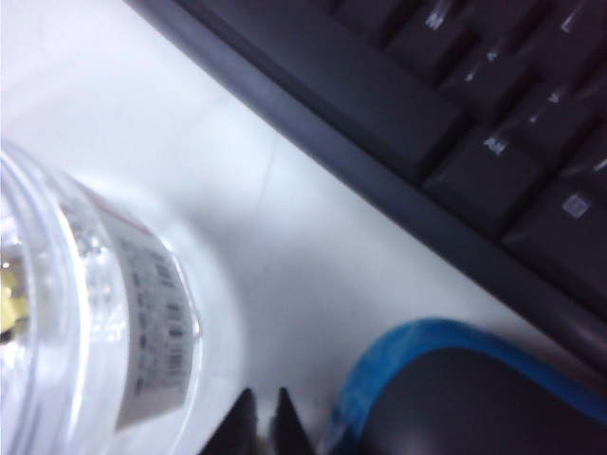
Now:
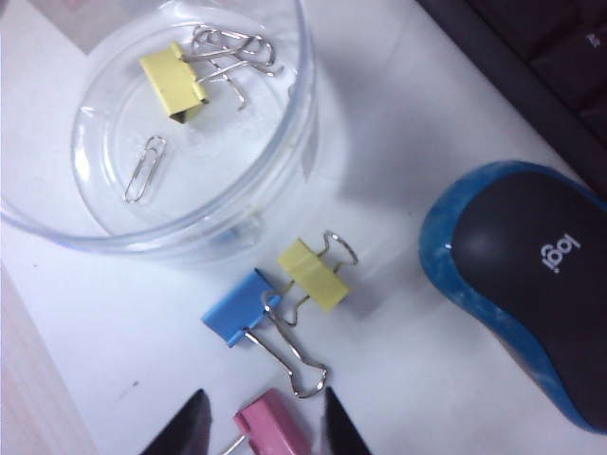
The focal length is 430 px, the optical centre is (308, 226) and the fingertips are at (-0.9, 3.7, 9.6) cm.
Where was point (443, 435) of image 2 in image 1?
out of view
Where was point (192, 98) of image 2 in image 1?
out of view
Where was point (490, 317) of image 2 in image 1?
out of view
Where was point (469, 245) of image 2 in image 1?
out of view
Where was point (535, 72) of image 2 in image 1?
[429, 194]
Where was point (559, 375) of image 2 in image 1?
out of view
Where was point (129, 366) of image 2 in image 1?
out of view
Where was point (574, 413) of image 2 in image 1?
out of view
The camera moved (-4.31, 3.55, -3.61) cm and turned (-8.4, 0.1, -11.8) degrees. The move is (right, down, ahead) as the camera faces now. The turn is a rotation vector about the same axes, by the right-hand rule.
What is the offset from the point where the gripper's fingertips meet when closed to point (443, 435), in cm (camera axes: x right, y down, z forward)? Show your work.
In image 1: out of view, so can't triangulate
Estimated depth ≈ 15.1 cm
Right of the camera = (x - centre x) · depth / focal length = (443 - 308) · 15.1 / 430 = 4.7 cm
Down from the camera = (y - centre y) · depth / focal length = (435 - 226) · 15.1 / 430 = 7.3 cm
Offset = (right, down, depth) - fingertips = (4.7, 7.3, 15.1) - (-0.9, 3.7, 9.6) = (5.6, 3.6, 5.5) cm
Is that point where the fingertips would close? no
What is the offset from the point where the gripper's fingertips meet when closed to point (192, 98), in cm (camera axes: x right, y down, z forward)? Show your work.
In image 1: out of view, so can't triangulate
Estimated depth ≈ 15.8 cm
Right of the camera = (x - centre x) · depth / focal length = (192 - 308) · 15.8 / 430 = -4.3 cm
Down from the camera = (y - centre y) · depth / focal length = (98 - 226) · 15.8 / 430 = -4.7 cm
Offset = (right, down, depth) - fingertips = (-4.3, -4.7, 15.8) - (-0.9, 3.7, 9.6) = (-3.4, -8.4, 6.2) cm
Is that point where the fingertips would close? no
